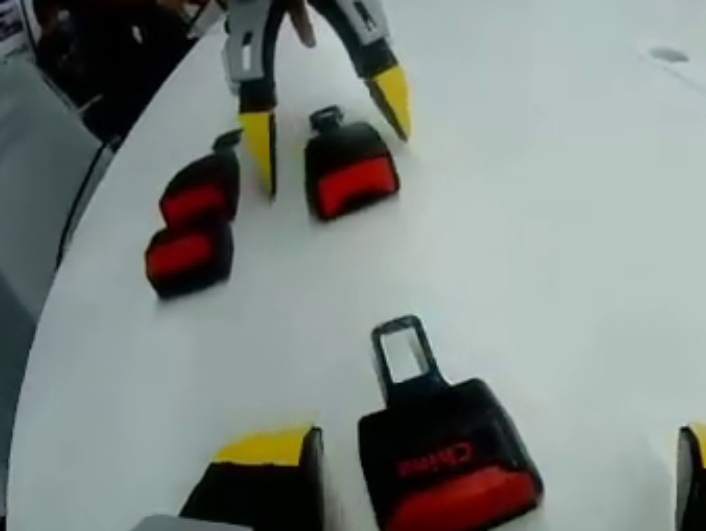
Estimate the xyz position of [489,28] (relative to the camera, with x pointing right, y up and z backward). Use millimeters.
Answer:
(154, 295, -471)

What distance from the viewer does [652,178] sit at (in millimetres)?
207

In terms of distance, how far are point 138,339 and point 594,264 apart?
253 millimetres

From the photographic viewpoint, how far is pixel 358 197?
0.248 m

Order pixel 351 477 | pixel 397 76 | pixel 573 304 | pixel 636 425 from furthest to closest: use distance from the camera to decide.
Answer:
1. pixel 397 76
2. pixel 573 304
3. pixel 351 477
4. pixel 636 425

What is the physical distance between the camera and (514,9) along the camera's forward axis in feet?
1.718

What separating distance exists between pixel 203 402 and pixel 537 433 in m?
0.147

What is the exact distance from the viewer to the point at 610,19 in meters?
0.429

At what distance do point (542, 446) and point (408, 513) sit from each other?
0.055m

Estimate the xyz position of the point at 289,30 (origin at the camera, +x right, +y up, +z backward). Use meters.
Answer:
(-0.147, 0.436, -0.756)

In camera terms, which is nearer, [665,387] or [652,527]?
[652,527]

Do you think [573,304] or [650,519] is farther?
[573,304]

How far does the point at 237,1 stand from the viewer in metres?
0.255

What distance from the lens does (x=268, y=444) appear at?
0.107 m

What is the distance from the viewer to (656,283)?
16.1 cm

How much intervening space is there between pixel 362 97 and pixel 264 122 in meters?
0.149

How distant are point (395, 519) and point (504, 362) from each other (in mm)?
78

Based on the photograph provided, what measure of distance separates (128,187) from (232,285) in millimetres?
257

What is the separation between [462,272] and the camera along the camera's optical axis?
0.203 meters

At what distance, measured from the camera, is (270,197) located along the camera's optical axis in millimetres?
304

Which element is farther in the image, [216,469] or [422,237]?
[422,237]

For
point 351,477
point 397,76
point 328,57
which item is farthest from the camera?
point 328,57

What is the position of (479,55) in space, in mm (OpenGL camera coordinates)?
(120, 217, -405)
